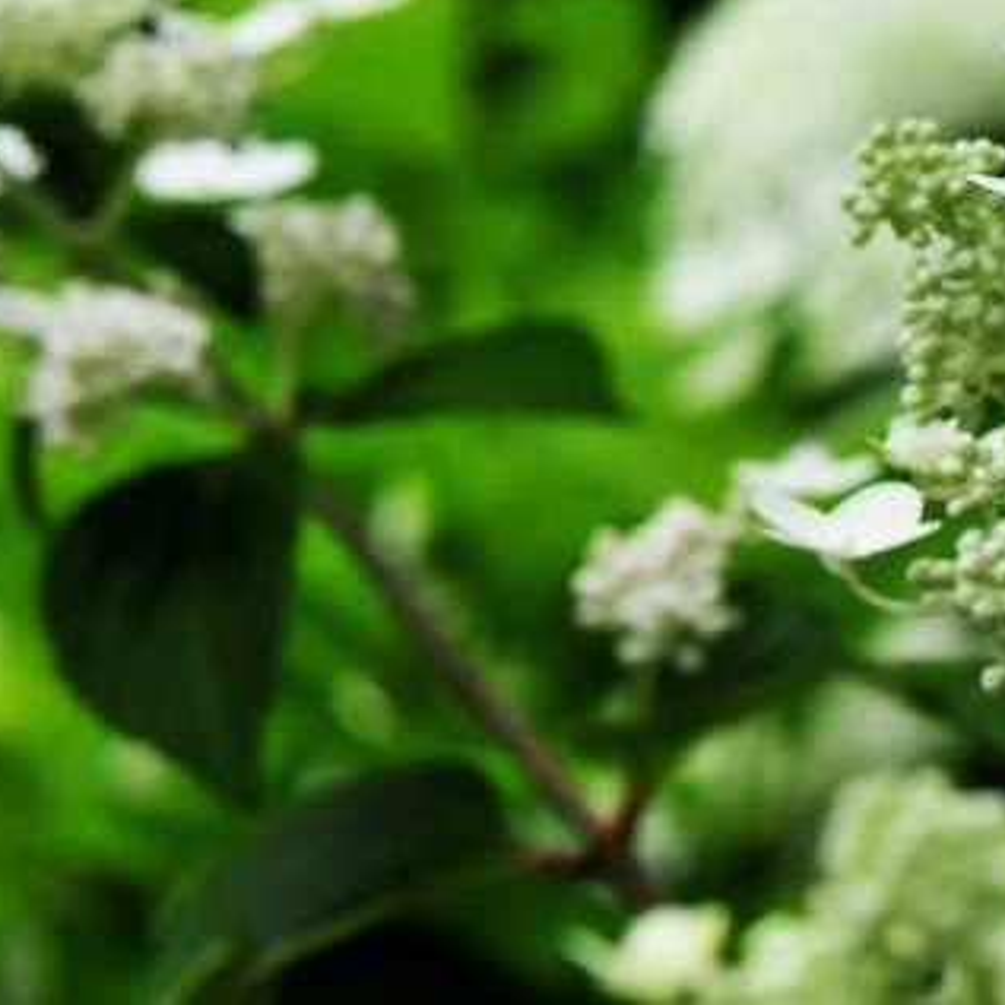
Q: What's the spatial distance between the white hydrangea flower near column 870, row 61 and pixel column 191, row 499?
(A) 41.0 cm
(B) 23.4 cm
A: A
Q: What's the spatial distance between the flower stem near column 483, row 695 and pixel column 470, row 458?
(A) 20.8 cm
(B) 31.8 cm
(C) 13.6 cm
A: A
Q: What's the spatial distance between pixel column 150, row 350 and pixel column 156, row 705?
(A) 2.8 cm
(B) 5.2 cm
A: B
Q: Could you estimate how far the white hydrangea flower near column 870, row 61 is from the camera?
(A) 111.1 cm
(B) 56.5 cm
A: A
